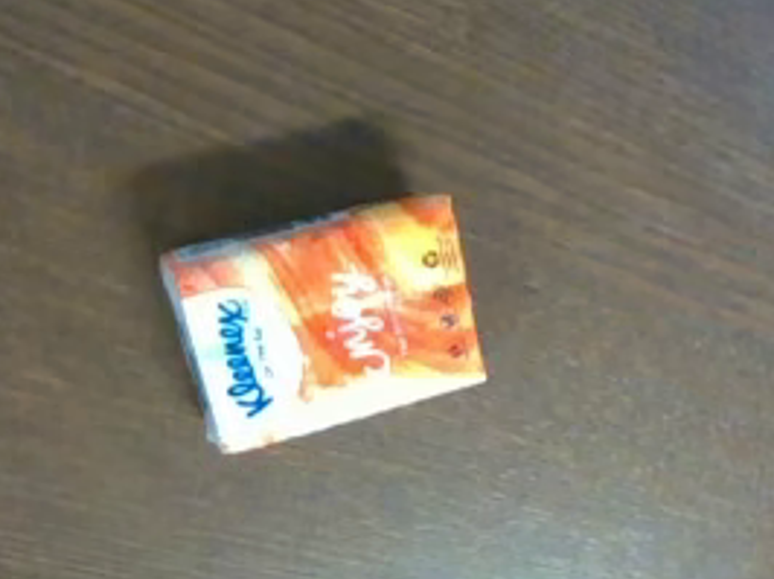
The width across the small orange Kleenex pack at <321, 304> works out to 2.0 inches.
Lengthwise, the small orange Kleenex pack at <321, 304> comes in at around 2.9 inches.
